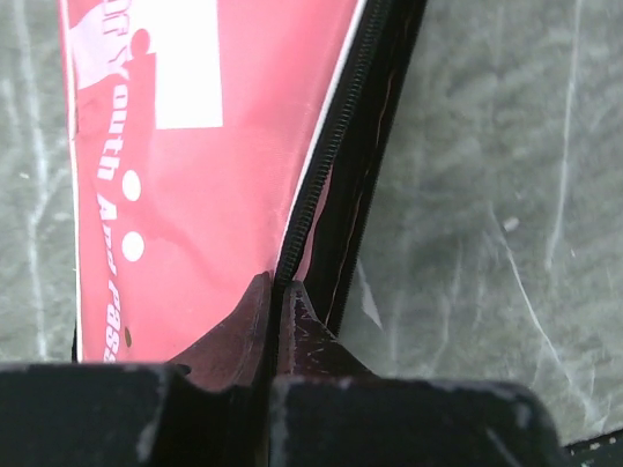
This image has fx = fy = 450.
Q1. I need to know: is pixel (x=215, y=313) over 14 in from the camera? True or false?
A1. false

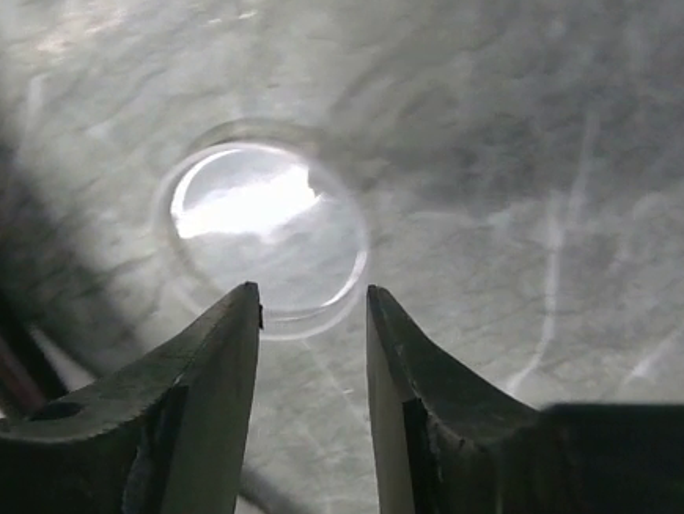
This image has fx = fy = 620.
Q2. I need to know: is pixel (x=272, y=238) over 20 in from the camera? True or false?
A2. false

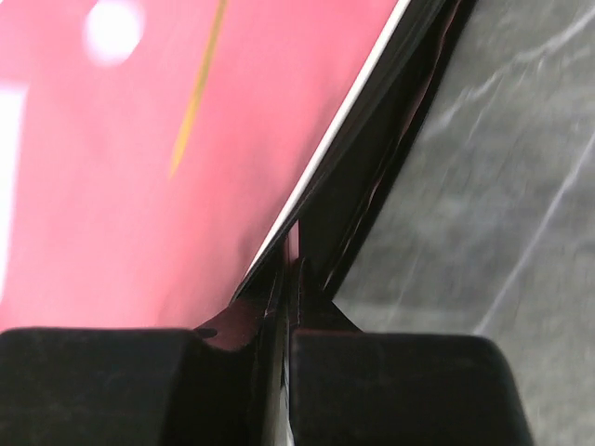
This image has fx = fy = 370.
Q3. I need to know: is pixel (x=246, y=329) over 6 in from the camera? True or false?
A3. false

